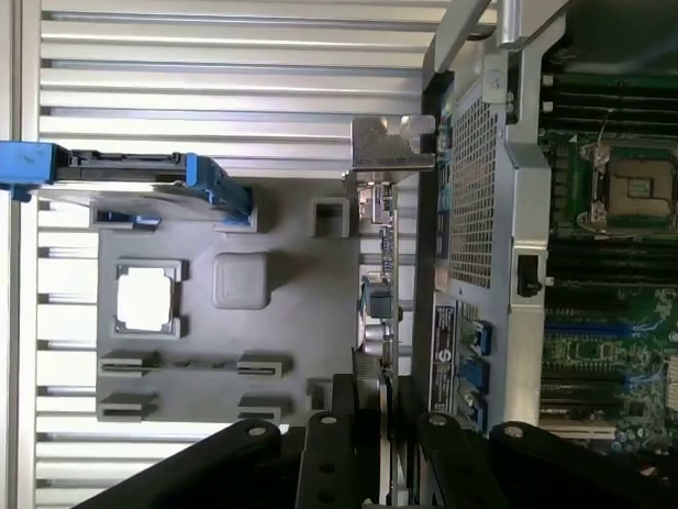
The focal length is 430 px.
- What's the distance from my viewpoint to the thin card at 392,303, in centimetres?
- Close to 14.3 centimetres.
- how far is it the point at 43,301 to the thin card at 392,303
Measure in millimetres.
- About 354 millimetres.
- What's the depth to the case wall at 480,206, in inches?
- It's 9.7 inches away.
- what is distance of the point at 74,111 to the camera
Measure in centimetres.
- 36.7 centimetres from the camera.
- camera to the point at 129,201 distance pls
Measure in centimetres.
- I'd estimate 26.1 centimetres.
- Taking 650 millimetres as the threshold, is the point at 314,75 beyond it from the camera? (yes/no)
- No.
